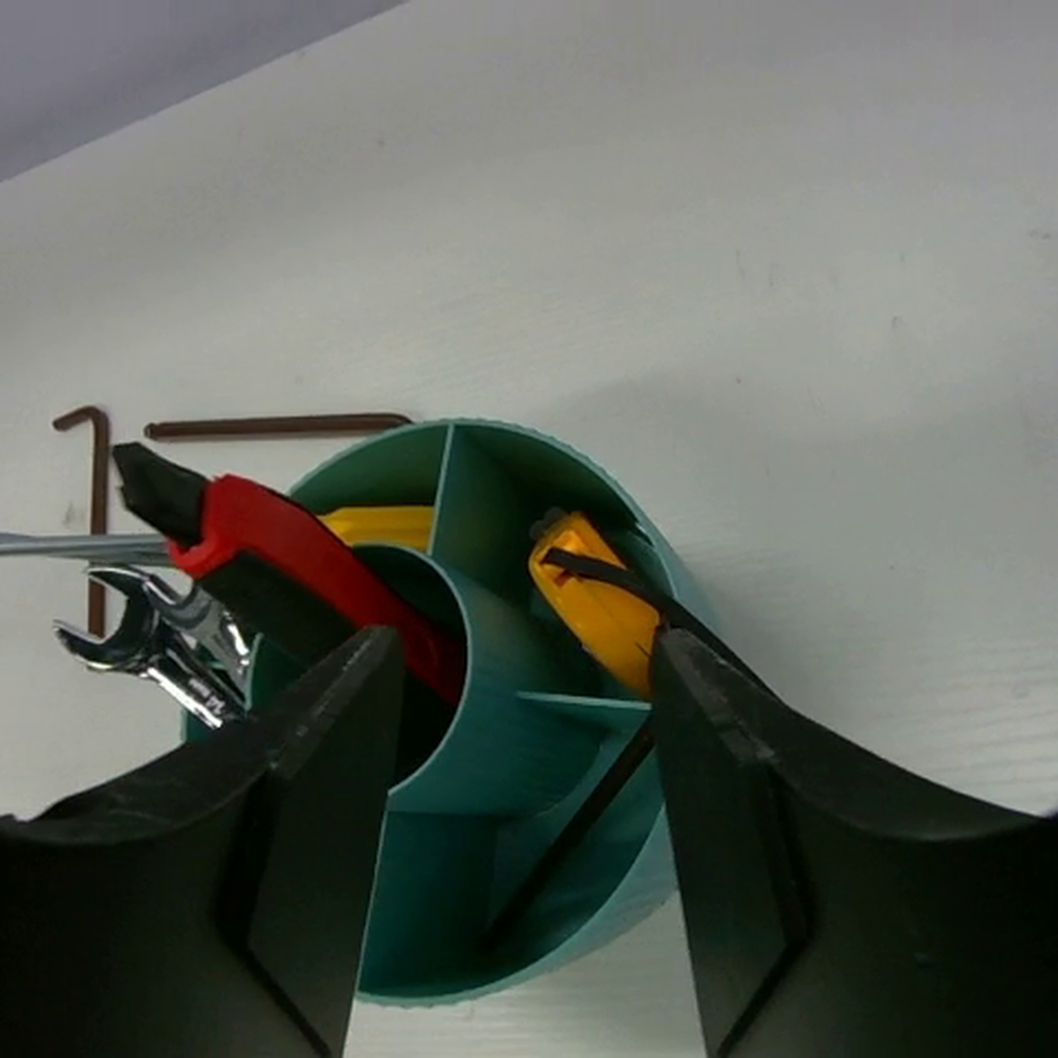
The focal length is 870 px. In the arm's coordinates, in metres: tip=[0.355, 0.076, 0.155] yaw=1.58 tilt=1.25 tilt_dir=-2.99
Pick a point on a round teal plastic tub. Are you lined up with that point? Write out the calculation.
Round teal plastic tub: pixel (536, 732)
Going straight down, the gripper lands at: (619, 699)
Gap right in the image: about -0.027 m
Gap up in the image: about -0.004 m
Image right, in the arm's axes = (cos(yaw), sin(yaw)) = (cos(1.58), sin(1.58)) = (-0.009, 1.000)
Image up, in the arm's axes = (-sin(yaw), cos(yaw)) = (-1.000, -0.009)
Move = gap right * image right + gap up * image up = -0.027 * (-0.009, 1.000) + (-0.004) * (-1.000, -0.009) = (0.004, -0.027) m
New position = tip + move = (0.355, 0.076) + (0.004, -0.027) = (0.359, 0.049) m
Length of the move = sqrt(0.004^2 + (-0.027)^2) = 0.027 m
Lined up (within 0.02 m)? 0.027 >= 0.02, so no
